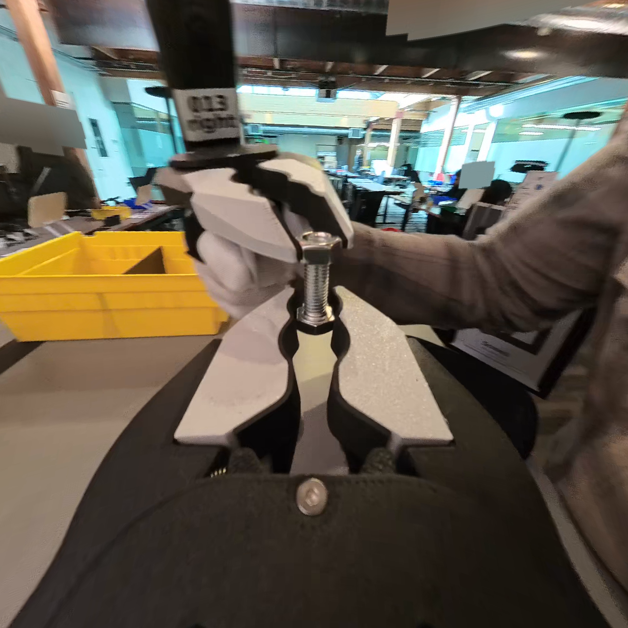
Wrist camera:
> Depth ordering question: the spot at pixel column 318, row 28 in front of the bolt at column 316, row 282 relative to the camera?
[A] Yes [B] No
B
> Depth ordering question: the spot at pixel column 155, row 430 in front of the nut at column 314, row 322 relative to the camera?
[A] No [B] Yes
B
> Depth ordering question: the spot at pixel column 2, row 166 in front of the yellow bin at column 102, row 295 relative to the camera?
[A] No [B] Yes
A
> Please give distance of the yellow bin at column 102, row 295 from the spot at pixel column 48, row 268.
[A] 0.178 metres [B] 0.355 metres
A
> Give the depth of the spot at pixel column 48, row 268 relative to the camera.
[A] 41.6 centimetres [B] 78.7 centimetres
A
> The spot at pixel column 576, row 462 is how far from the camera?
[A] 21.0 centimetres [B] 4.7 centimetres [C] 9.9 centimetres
A
